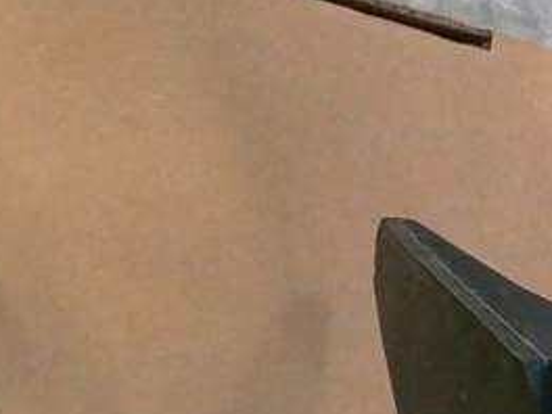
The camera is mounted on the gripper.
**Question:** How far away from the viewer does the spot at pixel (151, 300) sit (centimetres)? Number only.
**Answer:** 16.4

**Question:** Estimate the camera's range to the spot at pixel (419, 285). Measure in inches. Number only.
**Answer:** 4.9

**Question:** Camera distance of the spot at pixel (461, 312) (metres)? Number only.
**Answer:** 0.107

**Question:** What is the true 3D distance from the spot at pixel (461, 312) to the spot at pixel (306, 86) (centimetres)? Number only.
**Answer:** 7.2

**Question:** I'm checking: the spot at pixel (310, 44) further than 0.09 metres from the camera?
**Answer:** yes

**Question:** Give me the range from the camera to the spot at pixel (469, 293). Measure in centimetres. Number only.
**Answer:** 10.8

